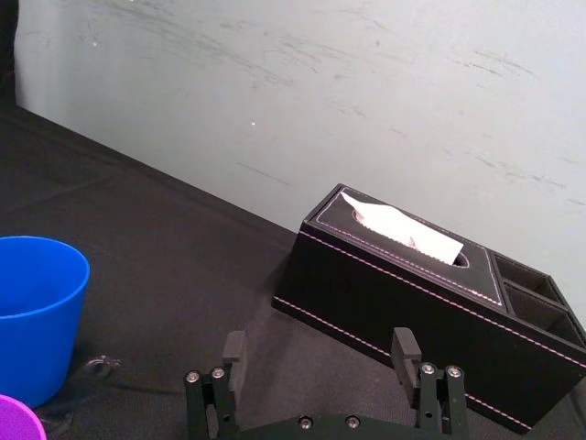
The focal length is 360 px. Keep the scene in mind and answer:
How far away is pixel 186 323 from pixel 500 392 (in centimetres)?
25.9

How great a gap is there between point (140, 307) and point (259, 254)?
5.82 inches

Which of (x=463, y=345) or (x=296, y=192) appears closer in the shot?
(x=463, y=345)

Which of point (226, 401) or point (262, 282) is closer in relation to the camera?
point (226, 401)

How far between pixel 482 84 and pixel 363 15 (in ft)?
0.736

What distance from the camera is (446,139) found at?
610 mm

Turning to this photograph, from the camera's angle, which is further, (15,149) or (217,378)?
(15,149)

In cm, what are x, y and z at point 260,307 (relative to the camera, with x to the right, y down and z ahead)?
(-3.3, 7.5, 33.3)

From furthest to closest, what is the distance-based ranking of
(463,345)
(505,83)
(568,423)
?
1. (505,83)
2. (568,423)
3. (463,345)

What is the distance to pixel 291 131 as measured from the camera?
69.6 cm

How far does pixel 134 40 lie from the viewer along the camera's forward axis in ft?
2.429

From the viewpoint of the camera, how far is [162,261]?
34.5 centimetres

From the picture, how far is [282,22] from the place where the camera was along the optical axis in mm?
635

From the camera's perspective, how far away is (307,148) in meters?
0.698

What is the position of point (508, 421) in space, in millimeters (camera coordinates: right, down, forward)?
(174, 160, 293)

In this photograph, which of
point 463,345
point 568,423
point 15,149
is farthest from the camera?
point 15,149

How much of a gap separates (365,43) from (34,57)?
2.535ft

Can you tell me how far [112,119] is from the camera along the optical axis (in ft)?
2.716

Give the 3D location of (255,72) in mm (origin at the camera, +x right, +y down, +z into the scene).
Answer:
(-79, -290, 681)

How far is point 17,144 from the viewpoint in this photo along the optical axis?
447 millimetres

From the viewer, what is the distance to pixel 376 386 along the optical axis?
295mm

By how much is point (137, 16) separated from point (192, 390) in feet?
2.633

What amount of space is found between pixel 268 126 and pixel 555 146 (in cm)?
48.9
